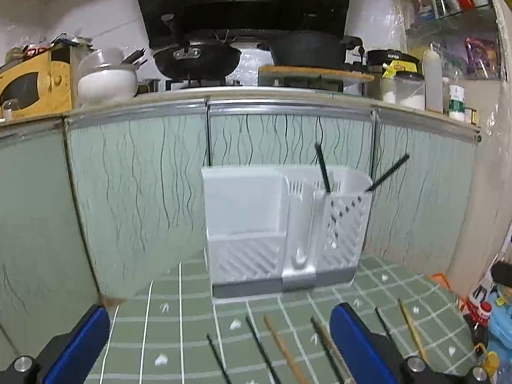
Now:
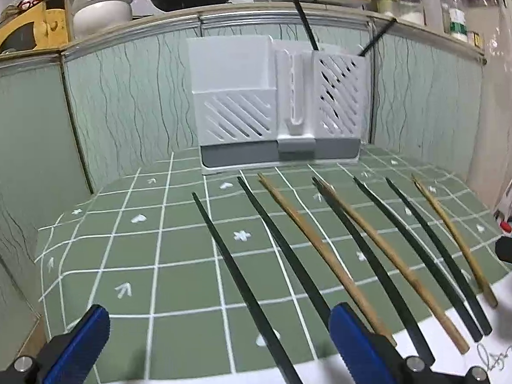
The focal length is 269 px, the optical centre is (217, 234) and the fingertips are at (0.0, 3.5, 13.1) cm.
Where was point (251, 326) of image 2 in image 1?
out of view
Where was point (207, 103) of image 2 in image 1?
[221, 248]
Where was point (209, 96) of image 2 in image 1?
[223, 242]
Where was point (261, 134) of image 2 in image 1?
[268, 272]
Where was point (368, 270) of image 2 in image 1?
out of view
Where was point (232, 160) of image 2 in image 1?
[239, 293]
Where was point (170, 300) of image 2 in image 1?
out of view
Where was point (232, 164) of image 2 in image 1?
[240, 296]
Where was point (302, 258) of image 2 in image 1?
out of view
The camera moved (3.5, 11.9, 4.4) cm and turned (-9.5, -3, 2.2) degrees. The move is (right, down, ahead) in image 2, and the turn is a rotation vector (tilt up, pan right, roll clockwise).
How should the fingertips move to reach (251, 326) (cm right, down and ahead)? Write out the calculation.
Match in image 1: out of view, so can't triangulate
Estimated depth ≈ 16.1 cm
Right of the camera ≈ 2.1 cm
Down from the camera ≈ 5.8 cm
Offset = (right, down, depth) − fingertips = (2.1, 5.8, 16.1) − (0.0, 3.5, 13.1) = (2.1, 2.3, 3.0) cm
Is that point where the fingertips would close? no
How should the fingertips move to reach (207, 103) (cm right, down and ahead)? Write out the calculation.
Match in image 1: (221, 248)
Lens distortion: too large to triangulate
Estimated depth ≈ 30.0 cm
Right of the camera ≈ -1.3 cm
Down from the camera ≈ -15.9 cm
Offset = (right, down, depth) − fingertips = (-1.3, -15.9, 30.0) − (0.0, 3.5, 13.1) = (-1.3, -19.4, 16.9) cm
Is that point where the fingertips would close? no
